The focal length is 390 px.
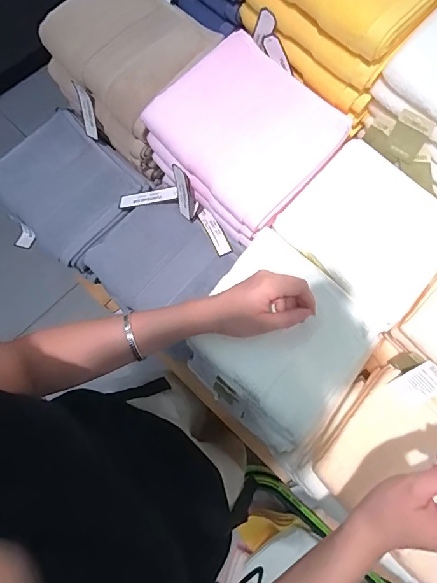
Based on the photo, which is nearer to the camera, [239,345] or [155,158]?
[239,345]

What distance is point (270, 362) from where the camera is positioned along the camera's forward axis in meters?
0.432

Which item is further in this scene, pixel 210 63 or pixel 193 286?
pixel 193 286

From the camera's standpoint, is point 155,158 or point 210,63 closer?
point 210,63

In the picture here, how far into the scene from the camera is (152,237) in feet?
1.852

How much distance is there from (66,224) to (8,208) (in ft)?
0.303

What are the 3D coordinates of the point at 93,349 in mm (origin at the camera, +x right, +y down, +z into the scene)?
(-134, 60, 438)

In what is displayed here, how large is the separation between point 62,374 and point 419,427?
0.420 m

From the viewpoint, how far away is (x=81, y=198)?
59.2 centimetres

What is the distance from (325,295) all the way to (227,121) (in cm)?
27.0

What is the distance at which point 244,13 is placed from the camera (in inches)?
17.76

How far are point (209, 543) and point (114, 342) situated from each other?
0.261 m

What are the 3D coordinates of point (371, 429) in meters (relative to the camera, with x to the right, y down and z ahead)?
(0.185, 0.164, 0.473)

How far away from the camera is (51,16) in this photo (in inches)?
18.95

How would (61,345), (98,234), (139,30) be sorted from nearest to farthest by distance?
(61,345) < (139,30) < (98,234)

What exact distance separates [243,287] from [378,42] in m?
0.284

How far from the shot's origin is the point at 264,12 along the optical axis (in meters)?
0.419

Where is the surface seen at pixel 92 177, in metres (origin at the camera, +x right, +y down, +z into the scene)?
(-0.192, -0.175, 0.594)

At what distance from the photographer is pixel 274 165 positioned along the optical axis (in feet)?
1.838

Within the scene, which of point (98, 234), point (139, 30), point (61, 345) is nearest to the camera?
point (61, 345)

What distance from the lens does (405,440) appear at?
46.9 centimetres

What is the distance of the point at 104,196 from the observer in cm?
58.7

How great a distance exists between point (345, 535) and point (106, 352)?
0.295 meters
